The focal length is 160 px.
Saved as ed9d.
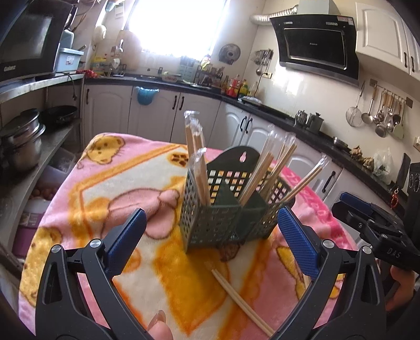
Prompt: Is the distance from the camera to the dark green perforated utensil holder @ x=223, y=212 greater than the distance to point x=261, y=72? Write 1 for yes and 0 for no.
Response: 0

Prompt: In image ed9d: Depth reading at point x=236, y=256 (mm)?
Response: 245

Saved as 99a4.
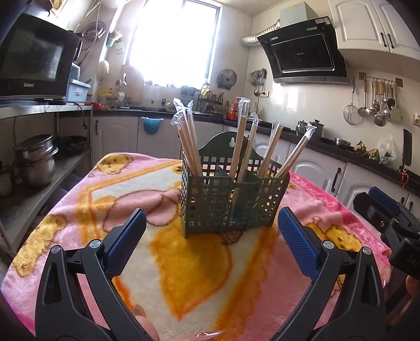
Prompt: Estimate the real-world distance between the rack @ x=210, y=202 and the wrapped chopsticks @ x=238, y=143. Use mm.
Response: 94

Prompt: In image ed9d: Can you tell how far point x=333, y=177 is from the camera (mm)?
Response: 632

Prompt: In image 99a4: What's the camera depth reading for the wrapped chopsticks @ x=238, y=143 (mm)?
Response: 207

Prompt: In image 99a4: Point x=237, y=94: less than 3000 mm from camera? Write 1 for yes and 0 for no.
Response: 1

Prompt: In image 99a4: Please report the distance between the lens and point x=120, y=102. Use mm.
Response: 1357

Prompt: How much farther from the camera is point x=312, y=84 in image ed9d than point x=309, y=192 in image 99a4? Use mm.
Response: 659

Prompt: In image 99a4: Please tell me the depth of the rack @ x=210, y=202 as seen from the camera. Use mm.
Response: 233

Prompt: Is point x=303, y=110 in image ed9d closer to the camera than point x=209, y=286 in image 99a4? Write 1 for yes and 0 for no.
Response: 0

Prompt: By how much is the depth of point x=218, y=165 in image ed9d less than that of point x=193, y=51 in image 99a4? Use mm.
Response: 1516

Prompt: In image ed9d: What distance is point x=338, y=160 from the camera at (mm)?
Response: 597

